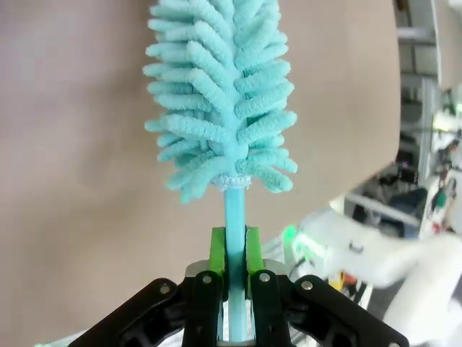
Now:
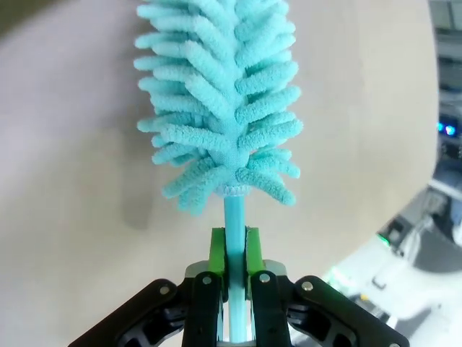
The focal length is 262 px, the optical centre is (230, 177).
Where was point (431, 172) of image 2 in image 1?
[395, 152]
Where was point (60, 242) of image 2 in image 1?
[123, 71]
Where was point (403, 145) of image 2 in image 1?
[374, 112]
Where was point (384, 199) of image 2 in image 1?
[360, 153]
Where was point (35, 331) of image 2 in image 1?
[27, 192]
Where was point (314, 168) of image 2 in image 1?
[315, 93]
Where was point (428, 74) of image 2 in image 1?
[392, 66]
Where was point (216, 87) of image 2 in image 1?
moved
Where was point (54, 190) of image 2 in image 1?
[142, 25]
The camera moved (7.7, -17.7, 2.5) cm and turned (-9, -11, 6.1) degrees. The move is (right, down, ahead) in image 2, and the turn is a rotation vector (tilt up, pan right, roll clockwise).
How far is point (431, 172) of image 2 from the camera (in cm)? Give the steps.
Same point in image 1: (395, 152)
Lens distortion: too large to triangulate
Depth by eye ~ 41.9 cm
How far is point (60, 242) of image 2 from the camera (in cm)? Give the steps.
Same point in image 1: (123, 71)
Lens distortion: too large to triangulate
Depth by eye ~ 18.6 cm
